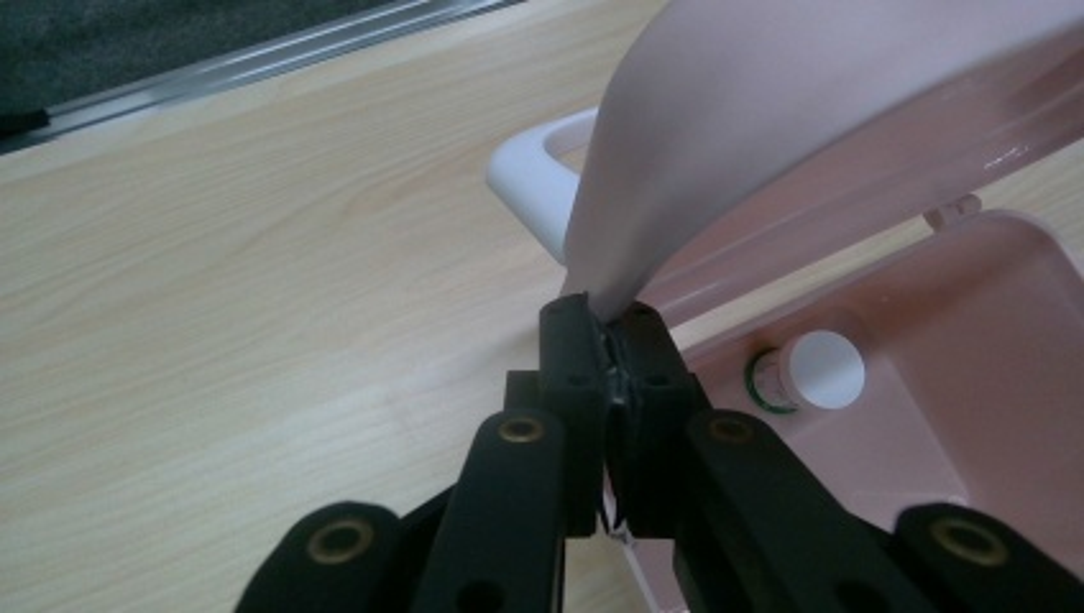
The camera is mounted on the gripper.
To slide the pink lid away from the centre of the photo, which side of it should you push on, right or left?
Left.
Hooking the pink lid and towing it leftward across the picture would take it which way, toward the centre or away from the centre?
Toward the centre.
Looking at this photo's reflection in a mirror, which side of the picture is the white round cap located at (821, 363) on, left or right?
Left.
With two side-by-side cameras at this spot, which would have the bigger pixel offset between views: the white round cap located at (821, 363) or the pink lid?
The pink lid.
By the rule that equal-sized things look smaller with distance, which of two equal-sized objects at these positions would seem smallest, the pink lid or the white round cap located at (821, 363)?
The white round cap.
